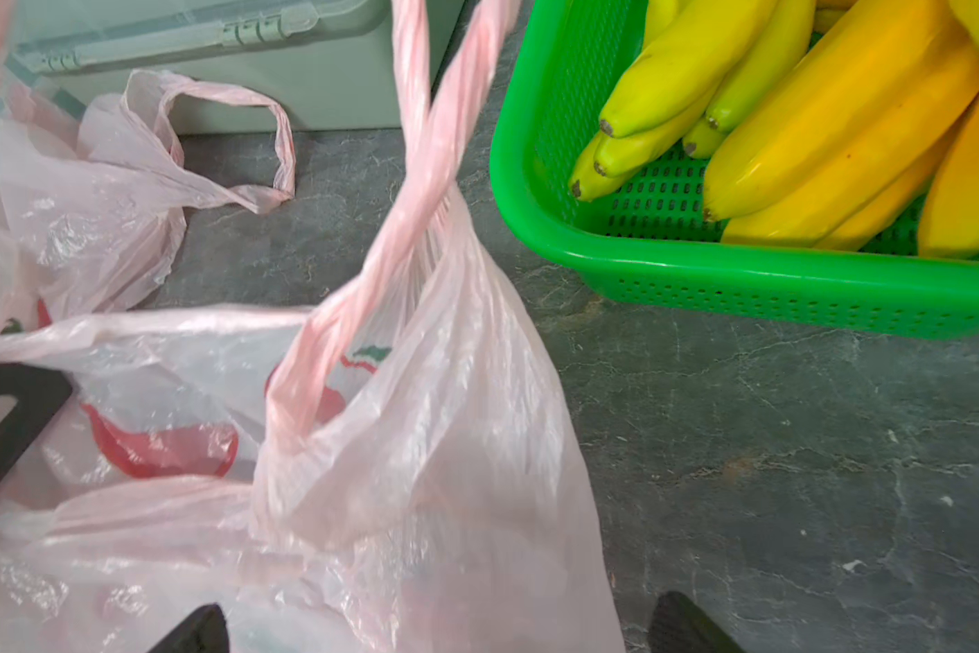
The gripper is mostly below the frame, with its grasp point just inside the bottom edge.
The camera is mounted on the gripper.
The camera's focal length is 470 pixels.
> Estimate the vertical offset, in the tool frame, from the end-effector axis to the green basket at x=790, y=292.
36 millimeters up
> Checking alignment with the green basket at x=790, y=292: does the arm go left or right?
right
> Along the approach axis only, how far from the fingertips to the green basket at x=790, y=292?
roughly 109 millimeters
